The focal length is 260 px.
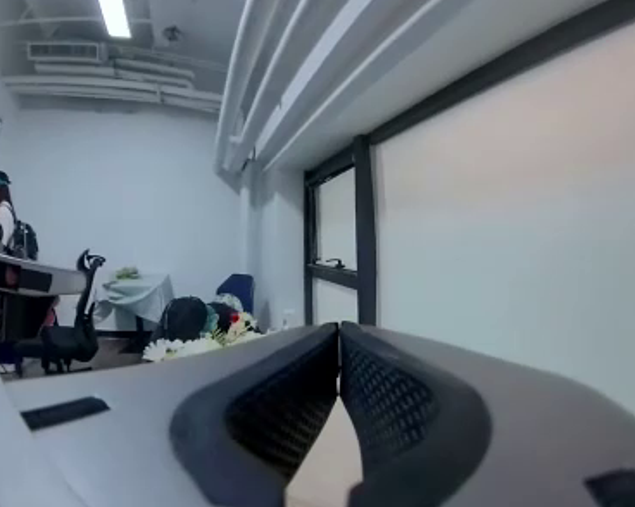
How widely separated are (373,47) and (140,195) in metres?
2.722

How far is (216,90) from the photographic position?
2436 millimetres

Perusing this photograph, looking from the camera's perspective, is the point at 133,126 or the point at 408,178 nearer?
the point at 408,178

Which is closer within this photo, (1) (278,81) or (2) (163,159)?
(1) (278,81)

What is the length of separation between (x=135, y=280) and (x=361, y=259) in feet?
7.140

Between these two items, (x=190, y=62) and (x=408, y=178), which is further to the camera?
(x=190, y=62)

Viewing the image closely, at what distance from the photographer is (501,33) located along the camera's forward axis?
49.9 centimetres

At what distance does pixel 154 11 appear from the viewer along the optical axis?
1525mm

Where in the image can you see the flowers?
(197, 345)

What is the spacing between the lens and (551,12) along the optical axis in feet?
1.195

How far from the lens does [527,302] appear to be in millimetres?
709

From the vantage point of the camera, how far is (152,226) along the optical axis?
101.43 inches

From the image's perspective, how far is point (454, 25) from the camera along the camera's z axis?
1.660 ft

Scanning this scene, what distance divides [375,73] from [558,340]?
3.748 ft

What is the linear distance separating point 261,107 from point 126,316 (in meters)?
2.444

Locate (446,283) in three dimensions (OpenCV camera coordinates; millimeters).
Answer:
(527, 140, 1022)

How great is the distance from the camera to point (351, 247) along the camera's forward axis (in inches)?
67.09

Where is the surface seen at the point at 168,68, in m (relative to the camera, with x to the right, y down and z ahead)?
(-1.617, -1.831, 2.103)
